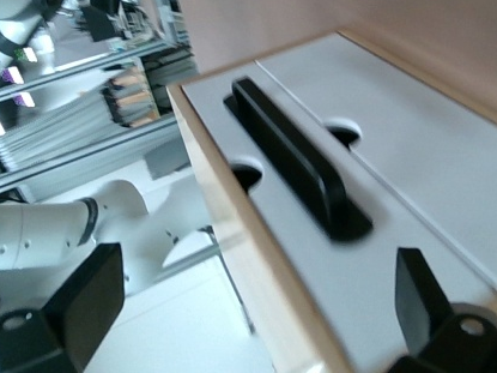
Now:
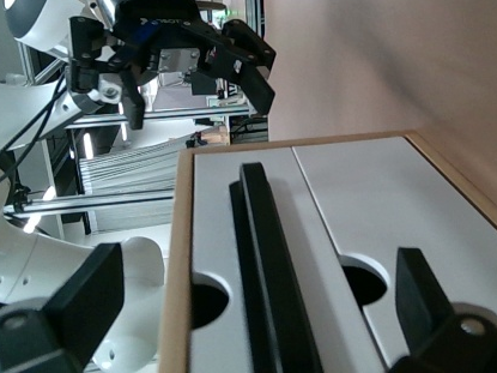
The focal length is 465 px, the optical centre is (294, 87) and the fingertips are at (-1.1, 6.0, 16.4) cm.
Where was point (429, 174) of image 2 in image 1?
[364, 55]
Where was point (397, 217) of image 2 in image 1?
[352, 90]
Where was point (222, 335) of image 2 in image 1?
[269, 189]
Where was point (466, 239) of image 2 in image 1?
[401, 92]
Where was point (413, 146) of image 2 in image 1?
[346, 38]
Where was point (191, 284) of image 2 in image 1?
[231, 170]
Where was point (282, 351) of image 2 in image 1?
[321, 173]
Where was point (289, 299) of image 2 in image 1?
[309, 151]
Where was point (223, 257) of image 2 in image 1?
[244, 146]
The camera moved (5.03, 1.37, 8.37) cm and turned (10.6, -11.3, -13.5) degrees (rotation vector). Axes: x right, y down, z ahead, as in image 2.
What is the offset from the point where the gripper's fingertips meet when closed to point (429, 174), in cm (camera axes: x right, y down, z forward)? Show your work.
Same point in image 1: (364, 55)
Lens distortion: small
Without the rotation = (364, 55) rotated by (-10.6, 11.3, 13.5) degrees = (458, 171)
Parallax in x = 458 - 429 = 29 px
Pixels from centre = 458 - 294 = 164 px
Depth = (focal length * move right - pixels from centre * move ahead) / parallax = (465 * 5.03 - 164 * 8.37) / 29 = (2338.95 - 1372.68) / 29 = 966.27 / 29 = 33.3 cm
Right of the camera = (x - centre x) * depth / focal length = (429 - 294) * 33.3 / 465 = 9.7 cm
Down from the camera = (y - centre y) * depth / focal length = (174 - 87) * 33.3 / 465 = 6.2 cm
Offset = (right, down, depth) - fingertips = (9.7, 6.2, 33.3) - (-1.1, 6.0, 16.4) = (10.8, 0.2, 16.9) cm
Would the fingertips close on that exact spot? no
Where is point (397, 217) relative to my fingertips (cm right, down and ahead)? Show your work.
Same point in image 1: (352, 90)
Lens distortion: small
Without the rotation = (352, 90) rotated by (-10.6, 11.3, 13.5) degrees = (437, 205)
Parallax in x = 437 - 397 = 40 px
Pixels from centre = 437 - 294 = 143 px
Depth = (focal length * move right - pixels from centre * move ahead) / parallax = (465 * 5.03 - 143 * 8.37) / 40 = (2338.95 - 1196.91) / 40 = 1142.04 / 40 = 28.6 cm
Right of the camera = (x - centre x) * depth / focal length = (397 - 294) * 28.6 / 465 = 6.3 cm
Down from the camera = (y - centre y) * depth / focal length = (217 - 87) * 28.6 / 465 = 8.0 cm
Offset = (right, down, depth) - fingertips = (6.3, 8.0, 28.6) - (-1.1, 6.0, 16.4) = (7.4, 2.0, 12.2) cm
Would the fingertips close on that exact spot? no
